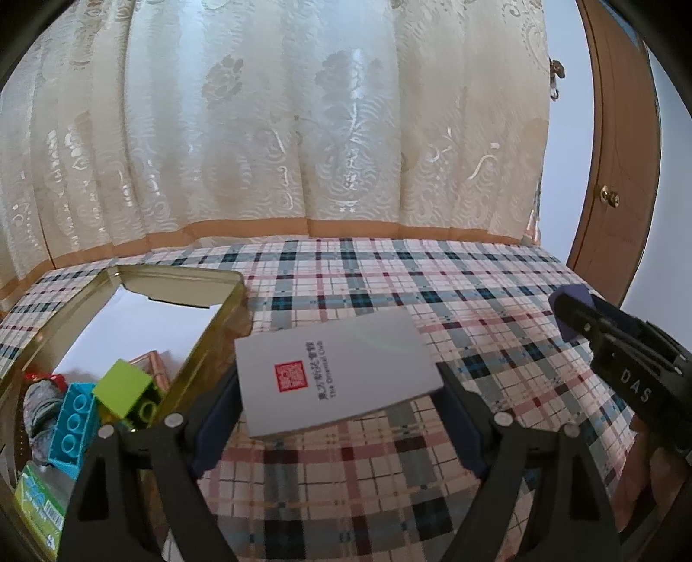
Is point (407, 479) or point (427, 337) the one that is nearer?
point (407, 479)

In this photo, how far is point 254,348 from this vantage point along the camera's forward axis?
0.322 feet

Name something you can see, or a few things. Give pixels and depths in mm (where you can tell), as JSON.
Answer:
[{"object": "blue brick", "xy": [74, 424]}, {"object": "gold tin", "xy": [225, 311], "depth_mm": 180}, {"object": "green packet", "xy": [39, 506]}, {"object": "white box", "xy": [335, 372], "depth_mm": 96}, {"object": "green brick", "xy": [126, 389], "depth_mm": 103}]

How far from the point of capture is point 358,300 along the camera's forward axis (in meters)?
0.283

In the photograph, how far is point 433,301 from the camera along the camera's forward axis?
11.28 inches

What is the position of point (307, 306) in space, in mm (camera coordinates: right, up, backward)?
(-32, -11, -271)

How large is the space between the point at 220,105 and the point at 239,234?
0.699 ft

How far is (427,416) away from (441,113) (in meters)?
0.404

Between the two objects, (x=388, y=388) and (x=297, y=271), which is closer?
(x=388, y=388)

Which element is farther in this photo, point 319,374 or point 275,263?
point 275,263

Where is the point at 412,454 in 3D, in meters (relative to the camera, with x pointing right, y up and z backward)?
(0.047, -0.101, -0.142)

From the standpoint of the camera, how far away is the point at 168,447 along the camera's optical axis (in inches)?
2.17

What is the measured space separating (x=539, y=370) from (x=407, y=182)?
1.073 ft

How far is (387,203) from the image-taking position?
39.6 centimetres

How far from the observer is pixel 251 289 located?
292 mm

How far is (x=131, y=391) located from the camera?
0.338 ft

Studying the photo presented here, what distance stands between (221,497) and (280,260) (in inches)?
11.65

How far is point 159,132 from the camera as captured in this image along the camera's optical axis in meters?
0.269
